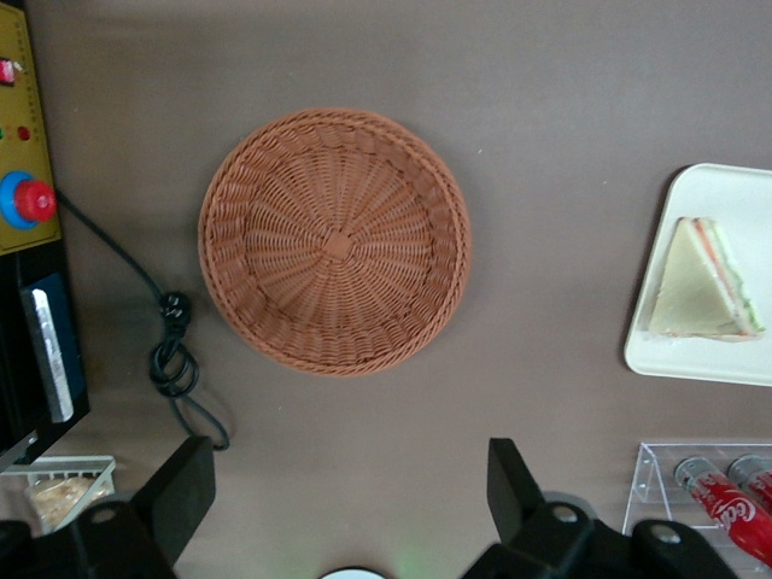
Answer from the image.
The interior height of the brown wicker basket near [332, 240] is 44 millimeters.
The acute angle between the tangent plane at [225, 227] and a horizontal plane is 59°.
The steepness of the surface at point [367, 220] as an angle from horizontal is 3°.
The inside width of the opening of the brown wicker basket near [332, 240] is 275 millimeters.
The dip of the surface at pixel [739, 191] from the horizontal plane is 1°.
